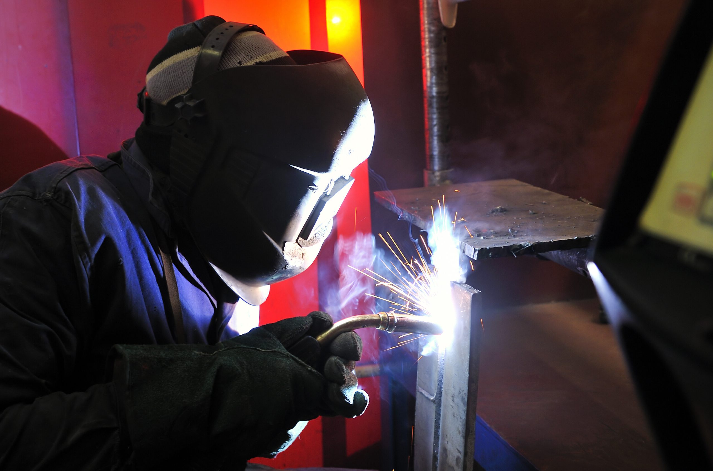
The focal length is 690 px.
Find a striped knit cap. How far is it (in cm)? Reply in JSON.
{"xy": [186, 56], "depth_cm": 80.0}
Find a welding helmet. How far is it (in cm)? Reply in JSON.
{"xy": [263, 159], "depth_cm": 79.4}
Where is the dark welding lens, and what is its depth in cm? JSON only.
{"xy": [326, 205], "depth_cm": 85.3}
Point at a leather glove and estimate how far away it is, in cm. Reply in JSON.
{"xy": [326, 359], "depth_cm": 91.0}
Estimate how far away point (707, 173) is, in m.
0.401
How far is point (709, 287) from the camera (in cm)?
38.8
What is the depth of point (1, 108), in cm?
109.5
